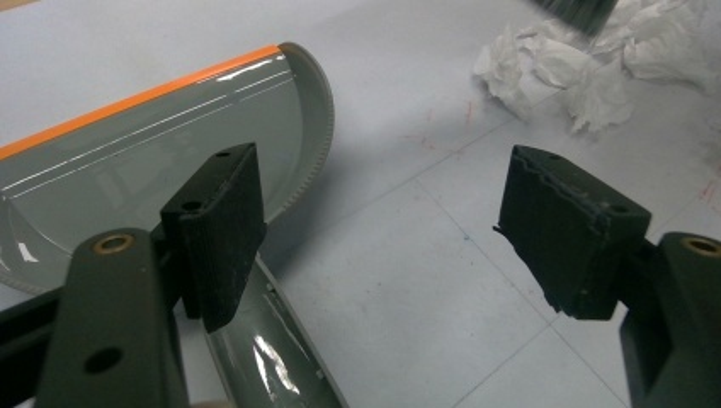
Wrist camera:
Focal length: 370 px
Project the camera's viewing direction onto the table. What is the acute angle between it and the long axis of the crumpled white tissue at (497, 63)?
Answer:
5 degrees
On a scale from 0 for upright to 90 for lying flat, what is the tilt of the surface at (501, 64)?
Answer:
88 degrees
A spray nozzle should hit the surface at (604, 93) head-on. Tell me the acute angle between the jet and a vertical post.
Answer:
4 degrees
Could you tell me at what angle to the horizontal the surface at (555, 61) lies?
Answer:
14 degrees
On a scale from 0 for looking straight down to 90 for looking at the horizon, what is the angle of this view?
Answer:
32 degrees
